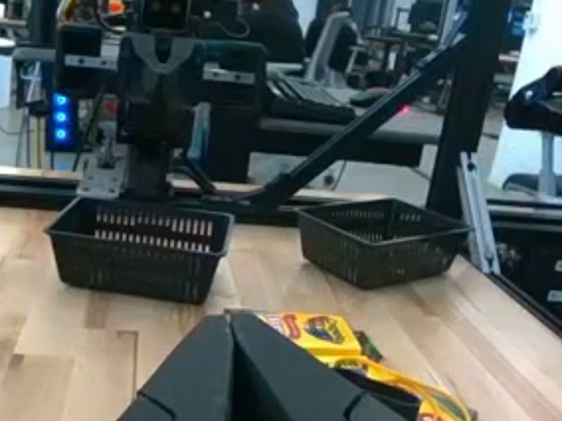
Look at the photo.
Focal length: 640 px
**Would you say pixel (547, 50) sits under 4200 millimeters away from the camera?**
yes

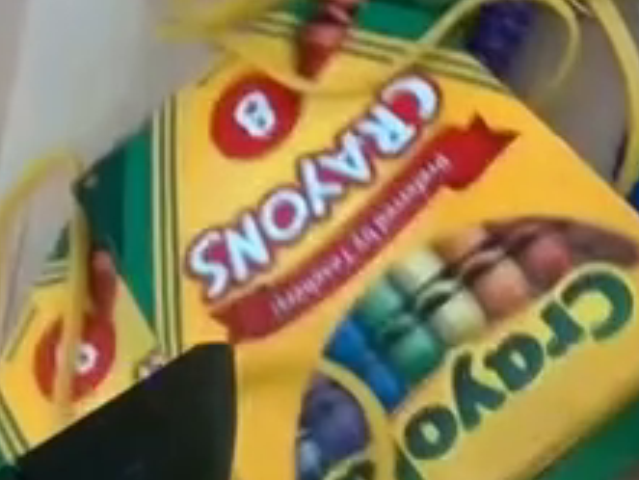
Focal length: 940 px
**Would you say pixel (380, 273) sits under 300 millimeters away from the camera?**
yes

